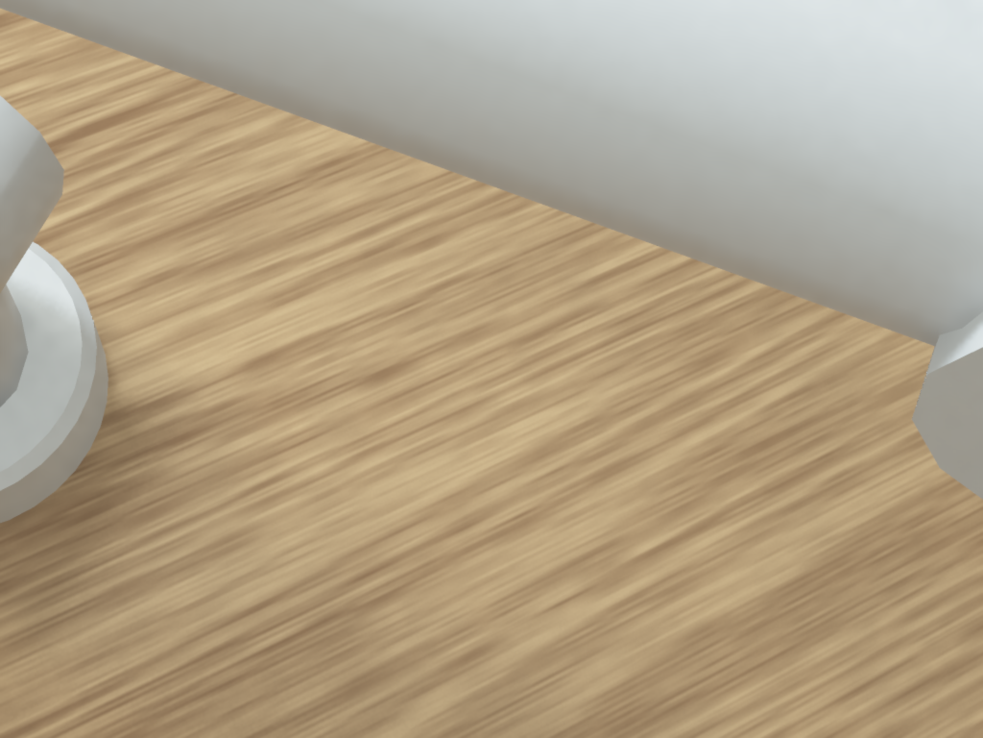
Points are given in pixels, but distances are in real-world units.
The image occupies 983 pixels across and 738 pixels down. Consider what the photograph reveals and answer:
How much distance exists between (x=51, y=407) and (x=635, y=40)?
29.9 centimetres

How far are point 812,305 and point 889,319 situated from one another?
302 mm

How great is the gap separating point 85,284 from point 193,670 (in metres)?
0.142

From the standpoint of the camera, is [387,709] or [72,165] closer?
[387,709]

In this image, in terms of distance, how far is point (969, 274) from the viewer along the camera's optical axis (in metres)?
0.220

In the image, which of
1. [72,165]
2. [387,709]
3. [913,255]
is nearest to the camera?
[913,255]

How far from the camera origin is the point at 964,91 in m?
0.210

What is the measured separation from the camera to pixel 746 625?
19.06 inches

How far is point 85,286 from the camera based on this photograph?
505 millimetres

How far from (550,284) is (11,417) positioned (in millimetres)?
194

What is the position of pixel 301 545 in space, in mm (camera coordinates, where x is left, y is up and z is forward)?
(63, -59, 478)

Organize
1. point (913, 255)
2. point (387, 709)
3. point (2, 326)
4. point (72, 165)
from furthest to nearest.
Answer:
point (72, 165)
point (387, 709)
point (2, 326)
point (913, 255)

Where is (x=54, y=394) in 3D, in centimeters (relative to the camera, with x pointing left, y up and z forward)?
(13.8, -0.8, 45.2)

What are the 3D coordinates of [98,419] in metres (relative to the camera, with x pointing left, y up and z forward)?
(0.131, -0.017, 0.477)

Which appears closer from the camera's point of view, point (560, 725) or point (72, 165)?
point (560, 725)

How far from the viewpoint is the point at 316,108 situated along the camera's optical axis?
22.2cm

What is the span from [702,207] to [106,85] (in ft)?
1.221

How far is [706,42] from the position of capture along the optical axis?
0.675 feet

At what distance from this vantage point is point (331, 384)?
19.71 inches

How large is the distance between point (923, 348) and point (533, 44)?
14.28 inches

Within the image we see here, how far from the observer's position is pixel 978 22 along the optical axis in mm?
215

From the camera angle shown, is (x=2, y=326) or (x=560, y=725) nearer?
(x=2, y=326)

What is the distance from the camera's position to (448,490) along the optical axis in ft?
1.610
